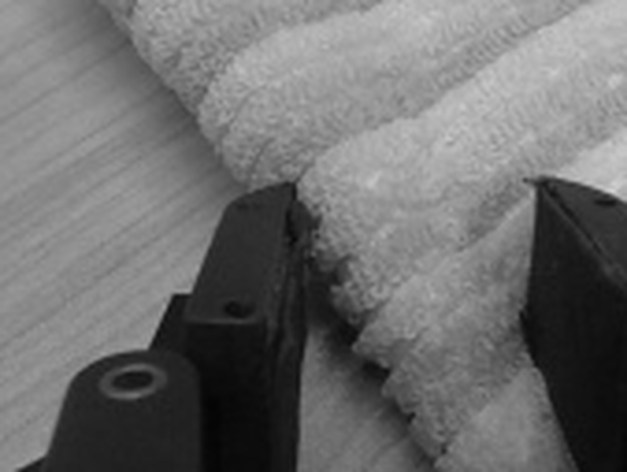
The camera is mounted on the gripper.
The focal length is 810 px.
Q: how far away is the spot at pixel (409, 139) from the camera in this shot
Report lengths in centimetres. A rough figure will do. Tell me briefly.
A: Somewhere near 11 cm.
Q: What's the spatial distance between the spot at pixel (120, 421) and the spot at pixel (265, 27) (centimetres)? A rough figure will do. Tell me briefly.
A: It comes to 7 cm.
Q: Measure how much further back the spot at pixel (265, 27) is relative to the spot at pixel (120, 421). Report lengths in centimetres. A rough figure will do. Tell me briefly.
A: Roughly 5 cm farther from the camera.
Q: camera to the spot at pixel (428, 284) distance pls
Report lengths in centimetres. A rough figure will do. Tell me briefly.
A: Around 9 cm.
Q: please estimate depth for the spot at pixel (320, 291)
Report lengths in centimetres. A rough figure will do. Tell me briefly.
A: Approximately 11 cm.
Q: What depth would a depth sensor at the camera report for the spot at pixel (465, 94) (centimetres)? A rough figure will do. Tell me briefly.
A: The depth is 11 cm.
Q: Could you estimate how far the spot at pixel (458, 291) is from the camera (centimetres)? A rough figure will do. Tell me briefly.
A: Looks like 9 cm.
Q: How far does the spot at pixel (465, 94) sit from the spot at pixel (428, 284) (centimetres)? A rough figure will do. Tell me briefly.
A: roughly 4 cm
